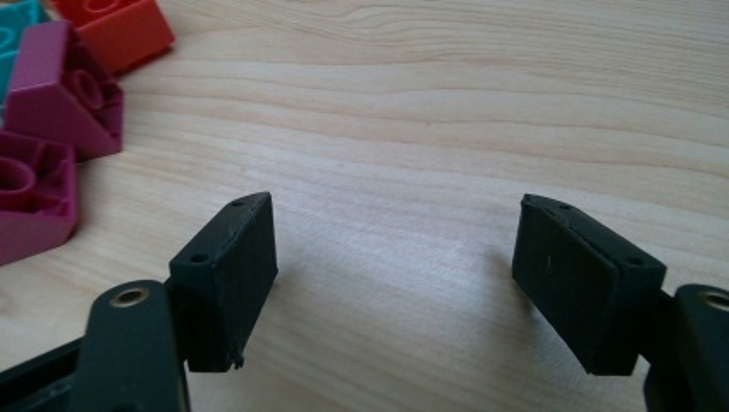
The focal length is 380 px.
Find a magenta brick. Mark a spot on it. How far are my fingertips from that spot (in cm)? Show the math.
Where the fingertips would meet: at (393, 227), depth ≈ 11.2 cm
Magenta brick: at (64, 103), depth ≈ 11.1 cm
Forward = object depth - fingertip depth = 11.1 - 11.2 = -0.1 cm
Right of the fingertips ≈ -9.8 cm
Down from the fingertips ≈ -3.7 cm
Total distance = sqrt(forward^2 + right^2 + down^2) = sqrt((-0.1)^2 + (-9.8)^2 + (-3.7)^2) = 10.5 cm
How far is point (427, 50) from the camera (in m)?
0.153
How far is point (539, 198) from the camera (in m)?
0.087
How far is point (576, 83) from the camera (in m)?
0.142
